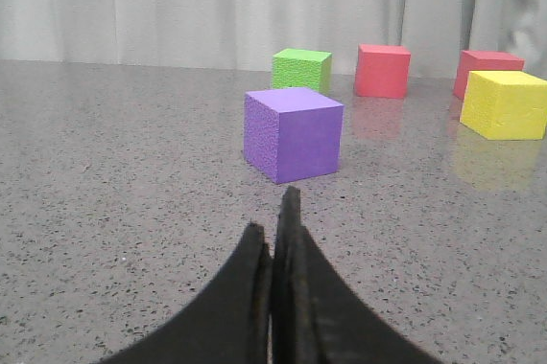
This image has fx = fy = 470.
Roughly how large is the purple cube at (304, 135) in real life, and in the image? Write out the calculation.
Actual span ~ 8.2 cm
Edges: (244, 135), (340, 135)
Span in pixels = 340 - 244 = 96 px
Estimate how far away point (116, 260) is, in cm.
26.8
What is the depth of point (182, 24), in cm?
72.3
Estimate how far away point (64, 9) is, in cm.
71.1
